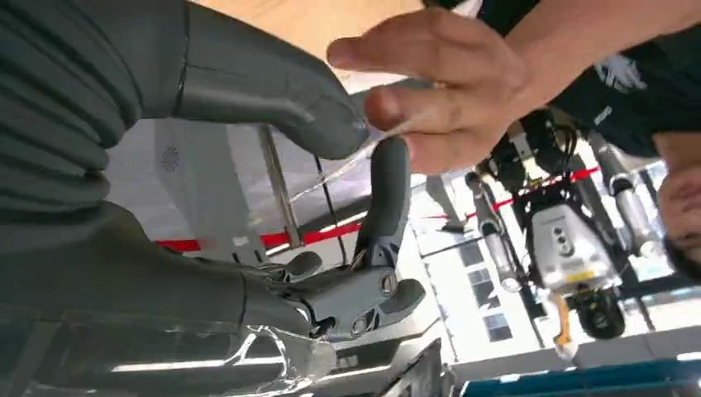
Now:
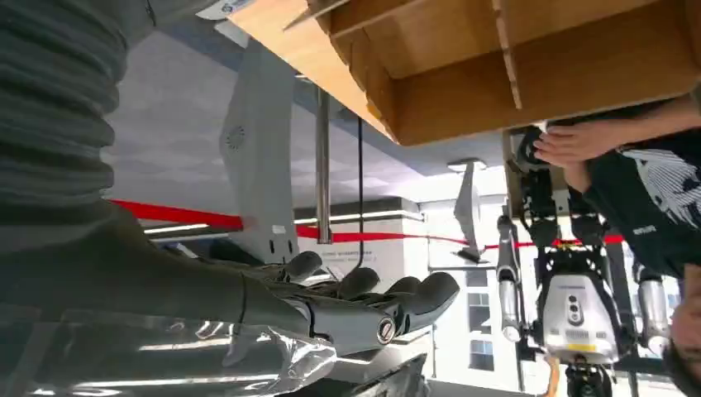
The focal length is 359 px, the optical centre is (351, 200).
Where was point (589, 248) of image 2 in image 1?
[559, 179]
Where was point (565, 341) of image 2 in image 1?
[562, 274]
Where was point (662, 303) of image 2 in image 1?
[641, 209]
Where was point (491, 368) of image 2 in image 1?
[510, 336]
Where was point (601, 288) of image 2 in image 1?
[581, 212]
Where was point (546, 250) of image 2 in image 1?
[520, 193]
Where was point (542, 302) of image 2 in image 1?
[531, 244]
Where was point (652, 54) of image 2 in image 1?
out of view
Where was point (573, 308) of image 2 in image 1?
[561, 239]
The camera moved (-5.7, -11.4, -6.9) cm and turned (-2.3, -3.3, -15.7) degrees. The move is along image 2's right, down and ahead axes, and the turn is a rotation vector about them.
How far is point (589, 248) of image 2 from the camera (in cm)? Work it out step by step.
Match in image 1: (559, 179)
Lens distortion: small
Corrected for the turn = (559, 179) rotated by (2.3, 3.3, 15.7) degrees = (587, 226)
Disparity in y = 226 - 248 = -22 px
Pixels from centre = 226 - 200 = 26 px
Depth = (focal length × move down - pixels from centre × move ahead) / disparity = (359 × (-11.4) - 26 × (-6.9)) / (-22) = (-4092.6 - (-179.4)) / (-22) = -3913.2 / (-22) = 177.9 cm
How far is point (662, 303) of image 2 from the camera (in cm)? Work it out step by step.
Match in image 1: (641, 209)
Lens distortion: small
Corrected for the turn = (641, 209) rotated by (2.3, 3.3, 15.7) degrees = (663, 279)
Disparity in y = 279 - 303 = -24 px
Pixels from centre = 279 - 200 = 79 px
Depth = (focal length × move down - pixels from centre × move ahead) / disparity = (359 × (-11.4) - 79 × (-6.9)) / (-24) = (-4092.6 - (-545.1)) / (-24) = -3547.5 / (-24) = 147.8 cm
